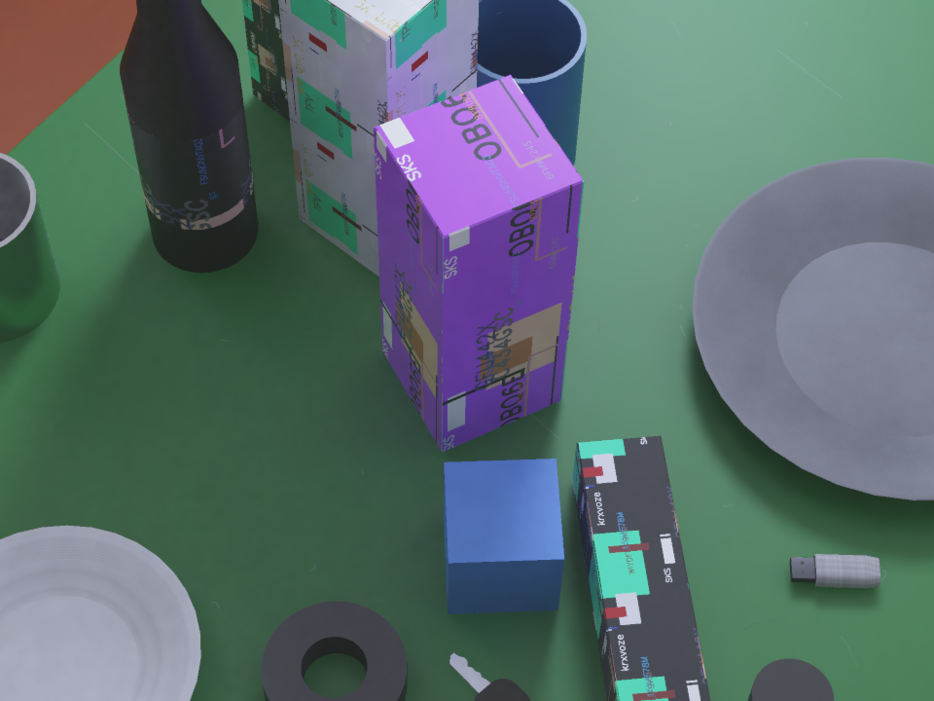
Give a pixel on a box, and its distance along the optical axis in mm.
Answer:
[476, 259], 916 mm

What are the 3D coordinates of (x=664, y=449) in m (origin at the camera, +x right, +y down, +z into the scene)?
(0.104, 0.052, 1.051)

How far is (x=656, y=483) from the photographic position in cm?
99.4

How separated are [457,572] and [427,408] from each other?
112 millimetres

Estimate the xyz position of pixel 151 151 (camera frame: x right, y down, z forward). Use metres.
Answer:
(-0.163, -0.102, 1.027)

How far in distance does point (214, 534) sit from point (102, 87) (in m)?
0.310

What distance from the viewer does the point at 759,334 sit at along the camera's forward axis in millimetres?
1082

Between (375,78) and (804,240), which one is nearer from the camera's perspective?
(375,78)

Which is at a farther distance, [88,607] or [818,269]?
[818,269]

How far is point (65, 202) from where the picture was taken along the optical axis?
1.135m

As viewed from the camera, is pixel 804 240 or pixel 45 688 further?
pixel 804 240

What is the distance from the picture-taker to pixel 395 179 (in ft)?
3.033

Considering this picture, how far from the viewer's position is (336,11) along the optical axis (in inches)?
37.41

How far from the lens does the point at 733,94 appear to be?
1.186 meters

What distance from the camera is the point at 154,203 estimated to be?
107.0 centimetres

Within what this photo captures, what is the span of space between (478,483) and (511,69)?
11.22 inches

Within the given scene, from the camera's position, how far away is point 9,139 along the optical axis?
2007 mm

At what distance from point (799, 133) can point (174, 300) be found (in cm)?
37.6
